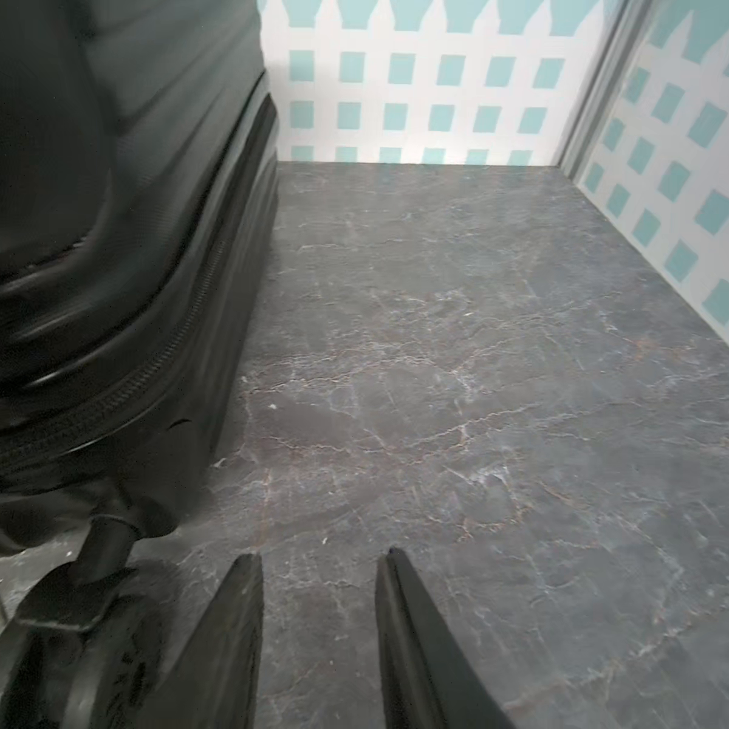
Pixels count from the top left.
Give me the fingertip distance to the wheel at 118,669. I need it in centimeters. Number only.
9.6
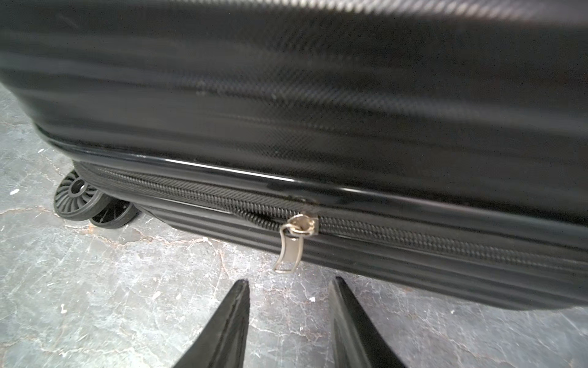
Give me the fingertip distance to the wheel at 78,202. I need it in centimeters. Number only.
20.7
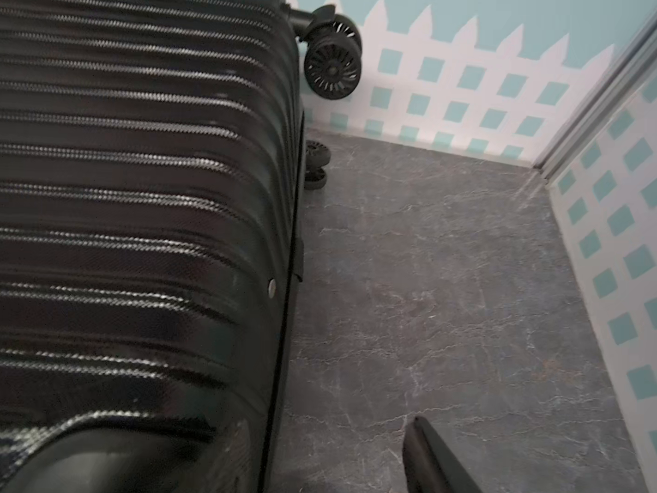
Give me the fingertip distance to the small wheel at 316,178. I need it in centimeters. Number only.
38.5
